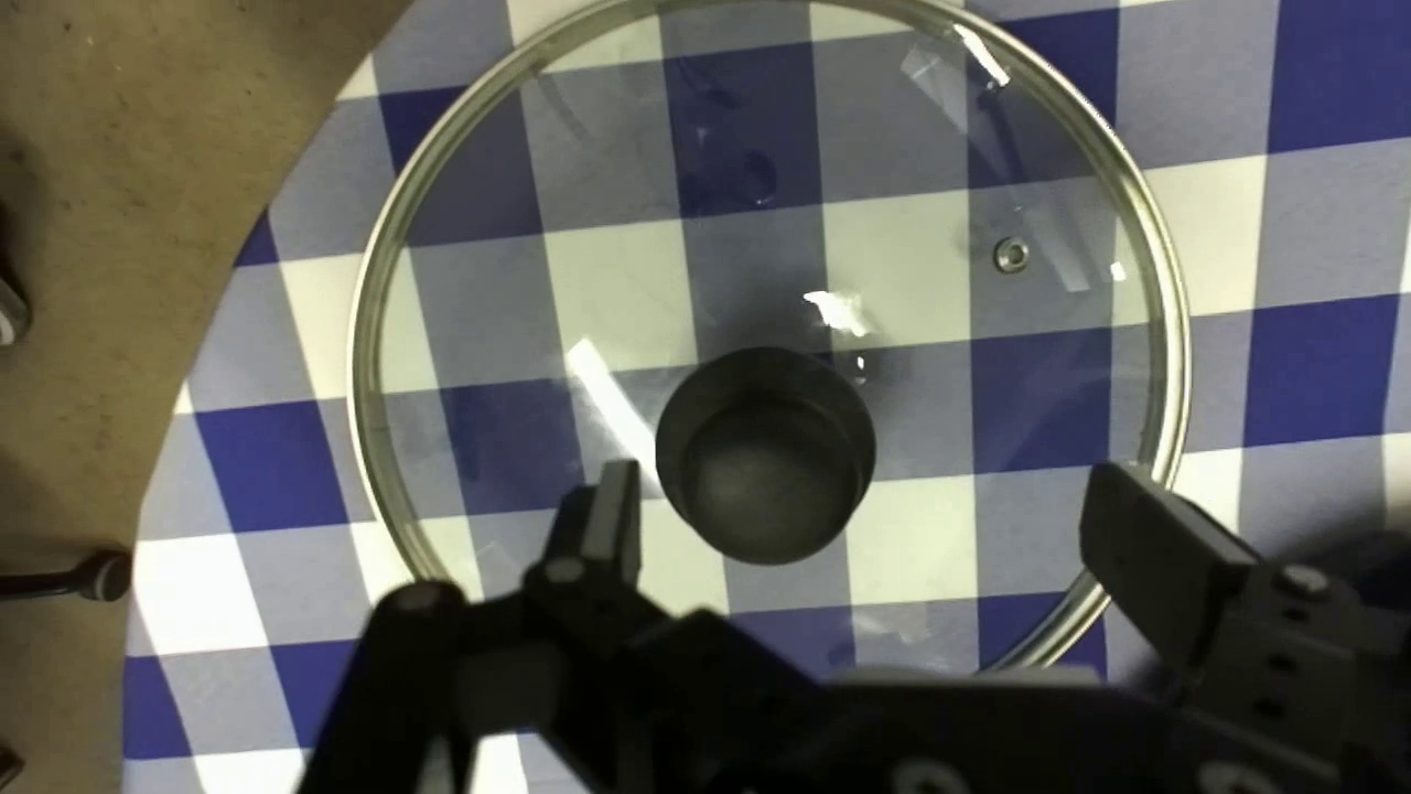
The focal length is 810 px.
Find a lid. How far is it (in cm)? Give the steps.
Position in the image: (760, 142)
Endpoints: (354, 337), (1186, 337)
Apparent span = 1186 - 354 = 832 px
Physical span ≈ 23.8 cm
Depth = focal length · physical span / apparent span = 810 · 23.8 / 832 = 23.2 cm
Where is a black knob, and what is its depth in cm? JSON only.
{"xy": [766, 462], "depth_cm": 18.5}
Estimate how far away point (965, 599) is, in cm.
25.7
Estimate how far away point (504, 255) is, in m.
0.235
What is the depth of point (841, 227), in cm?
22.7
